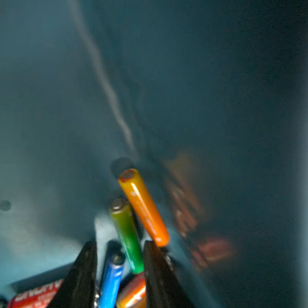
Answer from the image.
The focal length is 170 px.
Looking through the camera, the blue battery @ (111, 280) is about 9.4 cm away.
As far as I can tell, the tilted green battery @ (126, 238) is 8.7 cm from the camera.
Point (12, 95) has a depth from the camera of 5.6 cm.
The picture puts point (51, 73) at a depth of 5.8 cm.
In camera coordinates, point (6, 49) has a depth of 5.1 cm.
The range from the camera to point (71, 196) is 7.8 cm.
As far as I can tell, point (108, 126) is 7.2 cm from the camera.
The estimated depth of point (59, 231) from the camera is 8.4 cm.
